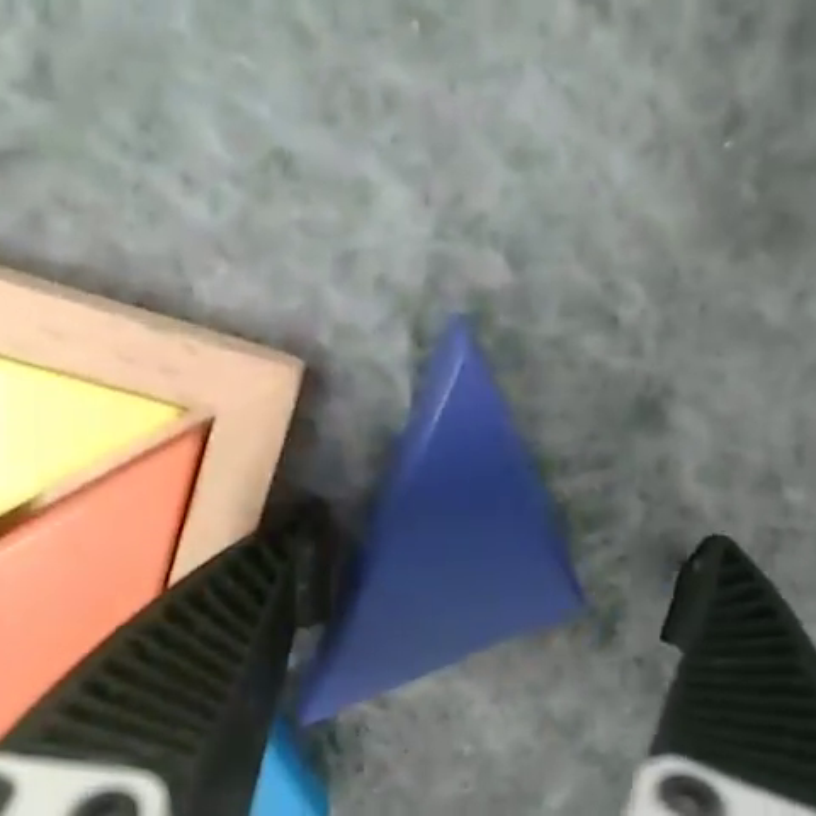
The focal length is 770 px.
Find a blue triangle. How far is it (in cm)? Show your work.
Pixel: (459, 570)
Edge pixels: (373, 517), (581, 600)
Span in pixels = √((581 - 373)² + (600 - 517)²) = 224 px
Actual span ≈ 3.6 cm
Depth = focal length · actual span / span in pixels = 770 · 3.6 / 224 = 12.4 cm
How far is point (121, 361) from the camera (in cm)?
10.9
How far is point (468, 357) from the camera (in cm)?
11.1
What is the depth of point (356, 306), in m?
0.114
